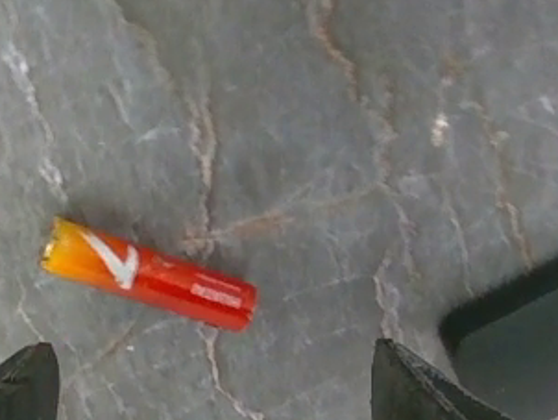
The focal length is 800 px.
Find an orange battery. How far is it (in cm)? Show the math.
Pixel: (89, 258)
Edges: (48, 243), (251, 311)
Apparent size = sqrt((251 - 48)**2 + (311 - 243)**2) = 214 px
True size ~ 4.2 cm
Depth = focal length * true size / apparent size = 800 * 4.2 / 214 = 15.7 cm
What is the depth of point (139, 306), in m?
0.166
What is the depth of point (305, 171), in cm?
15.7
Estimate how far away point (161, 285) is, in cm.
15.4
